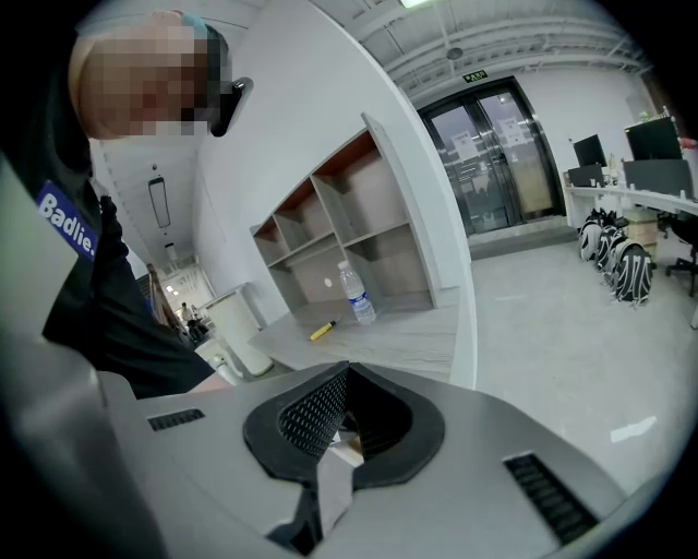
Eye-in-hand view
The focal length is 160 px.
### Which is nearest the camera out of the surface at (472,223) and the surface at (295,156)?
the surface at (295,156)

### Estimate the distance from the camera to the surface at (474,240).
258.5 centimeters

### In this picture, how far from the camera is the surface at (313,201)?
68.9 centimeters

